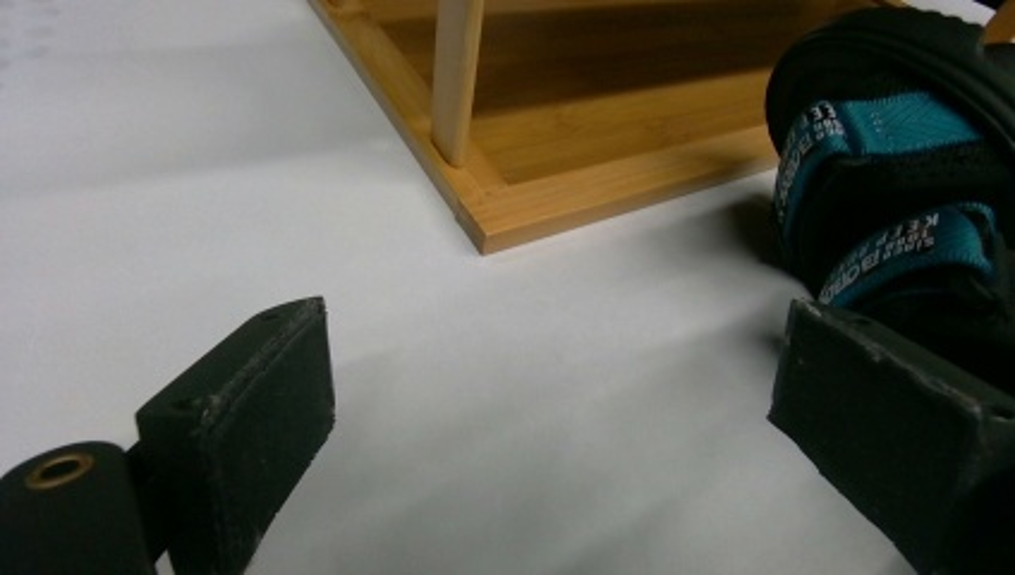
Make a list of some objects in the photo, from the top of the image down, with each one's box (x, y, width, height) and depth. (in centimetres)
1. wooden rack: [311, 0, 568, 254]; 22.7 cm
2. black and teal sandal: [766, 7, 249, 568]; 14.5 cm

